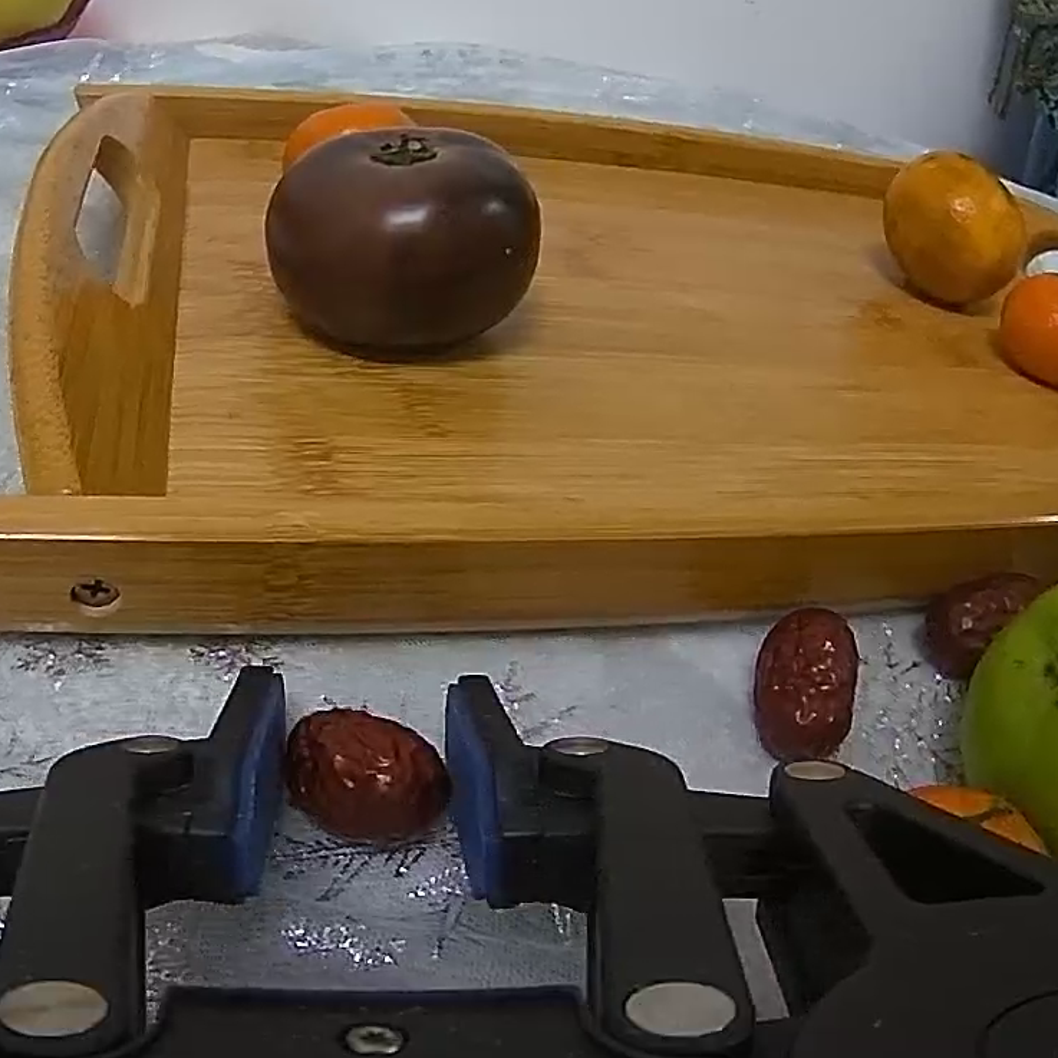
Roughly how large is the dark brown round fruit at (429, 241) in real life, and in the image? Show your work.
Actual span: about 6.3 cm
Endpoints: (266, 241), (539, 241)
Span in pixels = 539 - 266 = 273 px
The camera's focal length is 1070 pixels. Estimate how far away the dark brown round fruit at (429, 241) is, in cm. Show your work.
Distance = focal length * actual span / span in pixels = 1070 * 6.3 / 273 = 24.7 cm
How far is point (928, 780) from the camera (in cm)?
16.9
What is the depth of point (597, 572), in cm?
18.0
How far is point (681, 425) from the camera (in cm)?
24.0
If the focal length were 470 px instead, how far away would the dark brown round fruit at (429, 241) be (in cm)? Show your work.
Distance = focal length * actual span / span in pixels = 470 * 6.3 / 273 = 10.8 cm
